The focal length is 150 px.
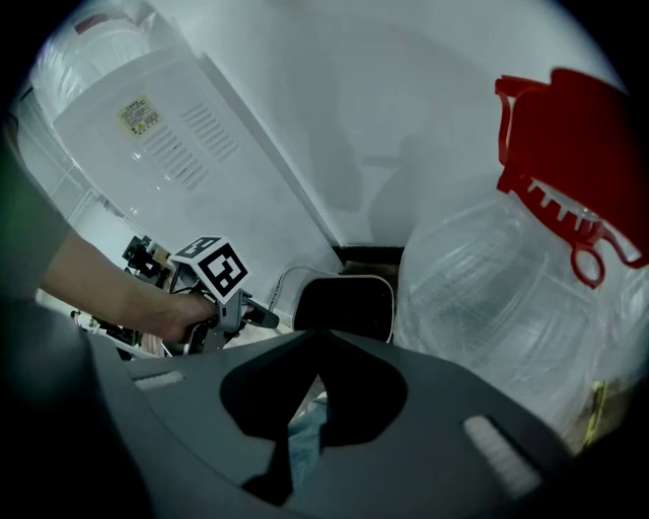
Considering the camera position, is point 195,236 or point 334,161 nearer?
point 195,236

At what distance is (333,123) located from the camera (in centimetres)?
21.6

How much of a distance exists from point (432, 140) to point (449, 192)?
0.111m

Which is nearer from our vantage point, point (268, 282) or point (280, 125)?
point (280, 125)

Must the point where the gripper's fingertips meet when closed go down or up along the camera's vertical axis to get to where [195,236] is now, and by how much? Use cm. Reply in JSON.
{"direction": "up", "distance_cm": 8.6}

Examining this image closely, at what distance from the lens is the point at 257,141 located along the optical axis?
25.1 cm

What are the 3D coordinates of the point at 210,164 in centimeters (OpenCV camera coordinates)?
(-19.3, -15.5, 19.8)

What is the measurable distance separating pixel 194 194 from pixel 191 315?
0.609 feet

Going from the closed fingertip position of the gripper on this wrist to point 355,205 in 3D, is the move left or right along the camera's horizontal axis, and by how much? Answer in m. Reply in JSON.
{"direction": "right", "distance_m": 0.082}

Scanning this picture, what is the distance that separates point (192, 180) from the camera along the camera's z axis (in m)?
0.182

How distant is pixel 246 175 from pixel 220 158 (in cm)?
5.9

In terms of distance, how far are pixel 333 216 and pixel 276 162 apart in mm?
211

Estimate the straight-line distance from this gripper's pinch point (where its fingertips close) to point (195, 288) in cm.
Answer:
16.5

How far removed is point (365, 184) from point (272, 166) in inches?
8.11

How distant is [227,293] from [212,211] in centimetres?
15.4

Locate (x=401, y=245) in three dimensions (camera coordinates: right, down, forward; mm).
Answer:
(230, -34, 439)

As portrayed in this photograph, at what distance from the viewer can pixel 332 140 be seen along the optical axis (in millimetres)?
246

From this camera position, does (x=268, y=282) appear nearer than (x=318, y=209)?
Yes

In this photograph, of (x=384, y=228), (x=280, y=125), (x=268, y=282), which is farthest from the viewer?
(x=384, y=228)

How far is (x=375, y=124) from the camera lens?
0.643 feet

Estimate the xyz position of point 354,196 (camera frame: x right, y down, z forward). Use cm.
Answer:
(6.9, -14.5, 34.6)

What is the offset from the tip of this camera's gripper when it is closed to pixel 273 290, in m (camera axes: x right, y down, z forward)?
(-0.123, 0.030, 0.258)

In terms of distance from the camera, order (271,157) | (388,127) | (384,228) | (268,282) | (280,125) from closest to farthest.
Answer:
(388,127) → (280,125) → (271,157) → (268,282) → (384,228)

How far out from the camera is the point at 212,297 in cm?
15.9

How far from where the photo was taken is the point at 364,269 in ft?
1.867

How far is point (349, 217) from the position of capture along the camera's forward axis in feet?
1.368

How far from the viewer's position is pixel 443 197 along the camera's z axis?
254mm
